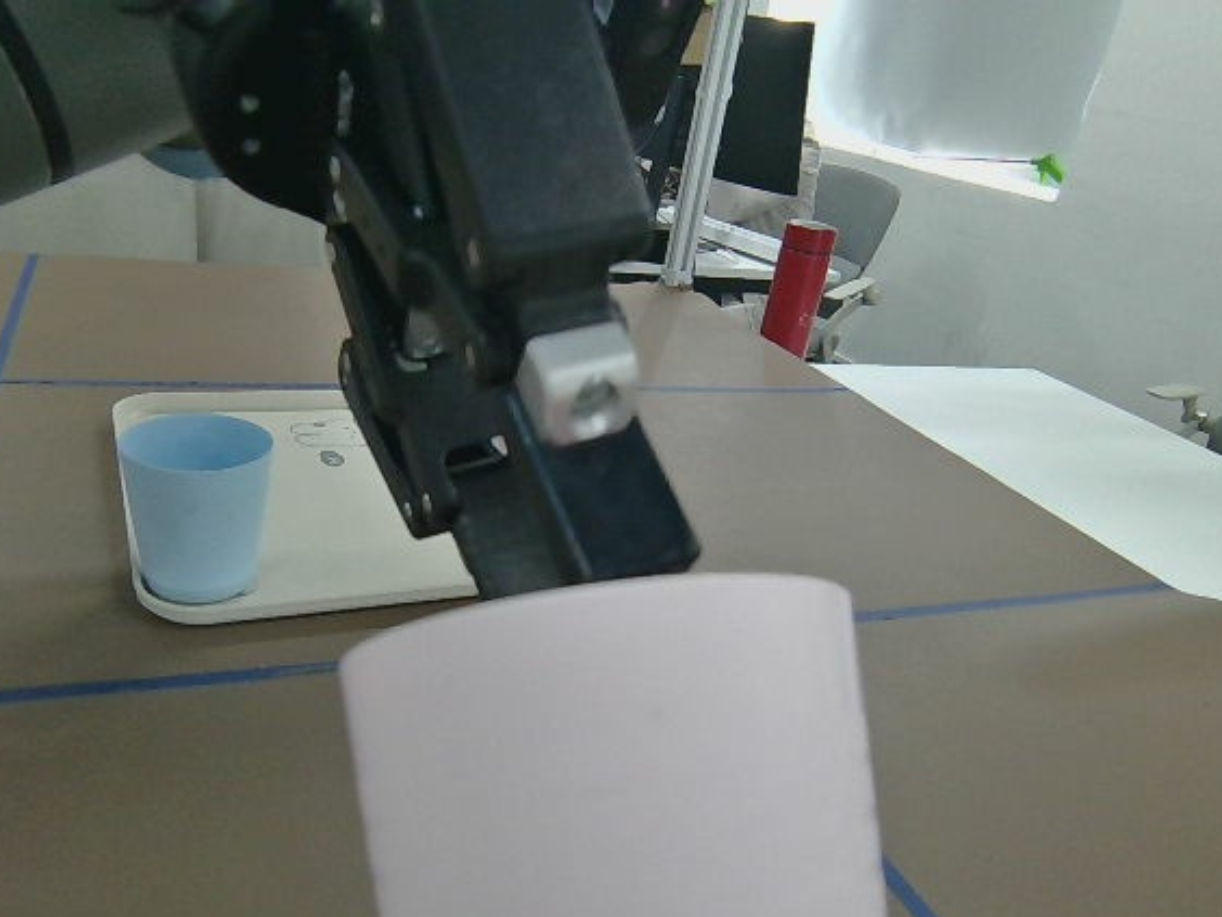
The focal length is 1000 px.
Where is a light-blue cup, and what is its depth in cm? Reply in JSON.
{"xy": [189, 553], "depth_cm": 50.8}
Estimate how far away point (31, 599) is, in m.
0.518
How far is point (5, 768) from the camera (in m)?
0.410
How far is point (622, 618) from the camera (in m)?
0.109
